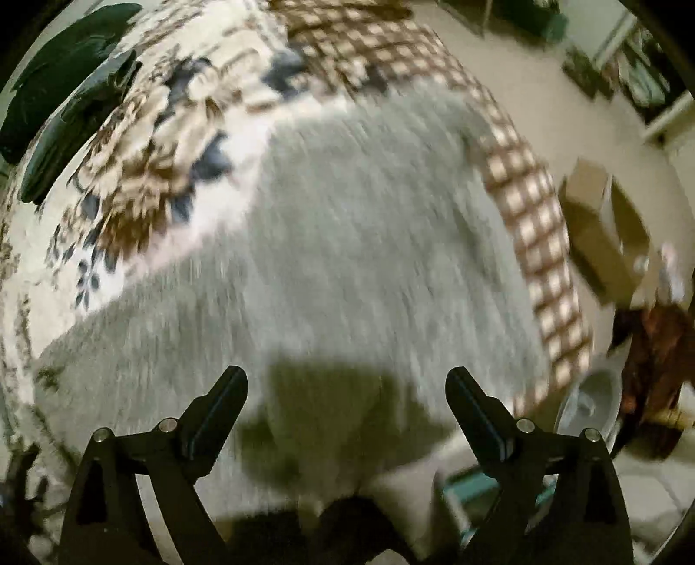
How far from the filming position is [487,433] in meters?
0.069

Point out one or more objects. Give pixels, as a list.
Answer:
- cardboard box (607, 230)
- brown checked blanket (534, 226)
- white bin (590, 403)

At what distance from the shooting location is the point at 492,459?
0.205 feet

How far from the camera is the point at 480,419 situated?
0.075 meters
